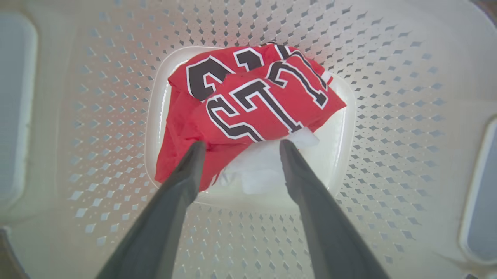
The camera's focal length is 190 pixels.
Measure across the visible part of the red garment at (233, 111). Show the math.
Real size ≈ 10.1 cm
Endpoints: (202, 53), (250, 143)
Size in the image = √((250 - 202)² + (143 - 53)²) = 102 px
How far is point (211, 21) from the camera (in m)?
0.177
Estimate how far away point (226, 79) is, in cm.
16.9
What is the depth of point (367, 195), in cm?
22.0
